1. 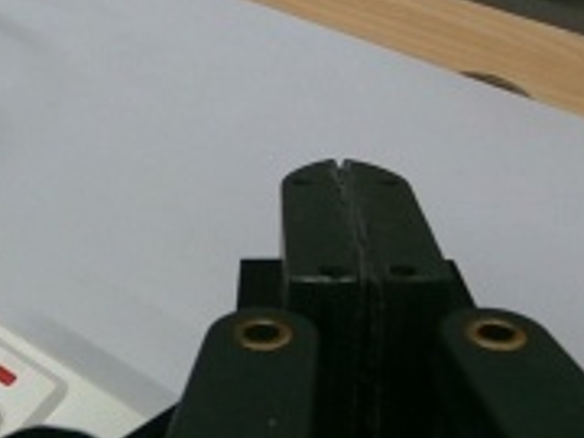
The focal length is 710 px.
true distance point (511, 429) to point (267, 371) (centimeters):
2.2
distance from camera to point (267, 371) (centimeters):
6.7
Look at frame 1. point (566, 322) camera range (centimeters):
21.3
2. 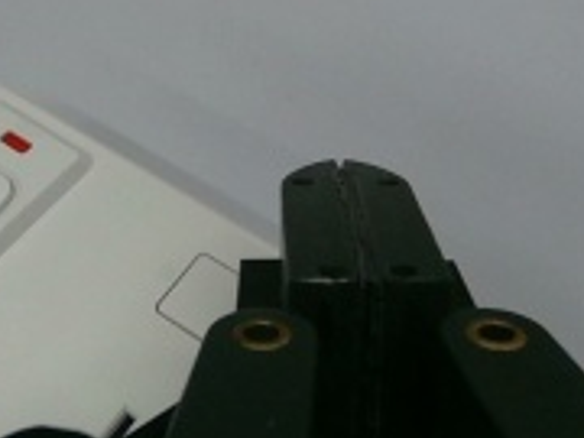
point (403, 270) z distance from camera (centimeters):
8.3
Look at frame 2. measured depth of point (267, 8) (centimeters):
19.9
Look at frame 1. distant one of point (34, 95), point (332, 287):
point (34, 95)
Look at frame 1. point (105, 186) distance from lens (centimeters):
24.0
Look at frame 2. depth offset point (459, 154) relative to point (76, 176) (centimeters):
4.2
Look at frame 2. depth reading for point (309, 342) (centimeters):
7.2
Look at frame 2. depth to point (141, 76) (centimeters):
18.1
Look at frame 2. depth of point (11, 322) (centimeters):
11.6
